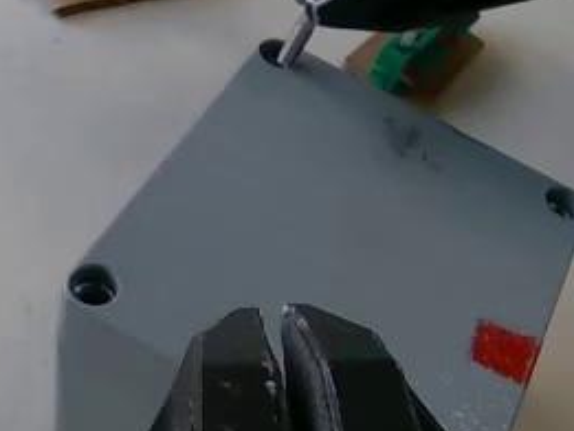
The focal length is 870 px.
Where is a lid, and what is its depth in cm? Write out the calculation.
Pixel: (368, 236)
Edges: (105, 229), (528, 379)
Apparent span = √((528 - 105)² + (379 - 229)²) = 449 px
Physical span ≈ 7.2 cm
Distance = focal length × physical span / apparent span = 870 × 7.2 / 449 = 14.0 cm
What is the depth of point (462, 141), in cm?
16.7
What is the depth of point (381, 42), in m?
0.26
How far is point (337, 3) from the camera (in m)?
0.16
